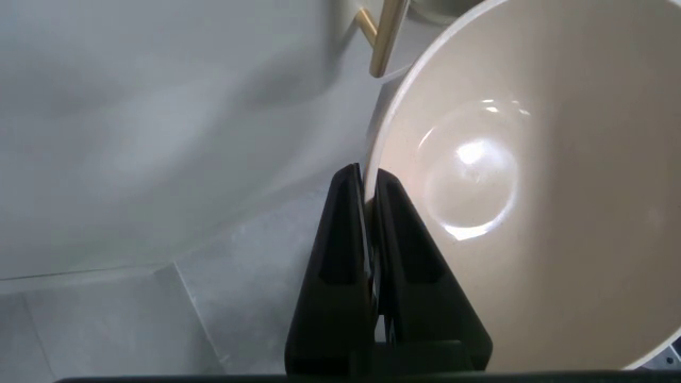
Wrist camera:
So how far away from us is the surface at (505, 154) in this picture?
The depth is 166 millimeters.
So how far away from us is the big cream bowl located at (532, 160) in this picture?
The depth is 167 millimeters.
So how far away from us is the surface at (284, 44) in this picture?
The depth is 201 millimeters.
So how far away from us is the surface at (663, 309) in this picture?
The depth is 135 millimeters.
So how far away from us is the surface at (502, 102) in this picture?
The depth is 155 millimeters.
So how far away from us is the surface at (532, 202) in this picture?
The depth is 171 millimeters.
